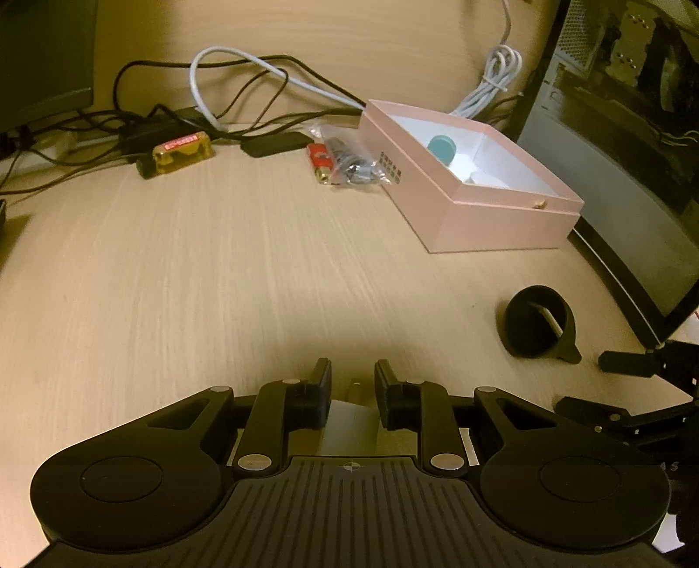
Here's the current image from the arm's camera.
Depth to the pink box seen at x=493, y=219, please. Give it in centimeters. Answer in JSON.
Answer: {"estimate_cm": 24.9}
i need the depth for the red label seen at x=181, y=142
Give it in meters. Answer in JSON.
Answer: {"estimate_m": 0.266}
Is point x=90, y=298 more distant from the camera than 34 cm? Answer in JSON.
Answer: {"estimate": false}
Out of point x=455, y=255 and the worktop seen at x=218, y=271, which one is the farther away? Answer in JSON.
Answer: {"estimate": "point x=455, y=255"}
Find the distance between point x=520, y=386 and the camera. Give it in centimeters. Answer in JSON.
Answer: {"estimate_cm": 18.6}
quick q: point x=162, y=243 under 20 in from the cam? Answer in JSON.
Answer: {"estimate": true}
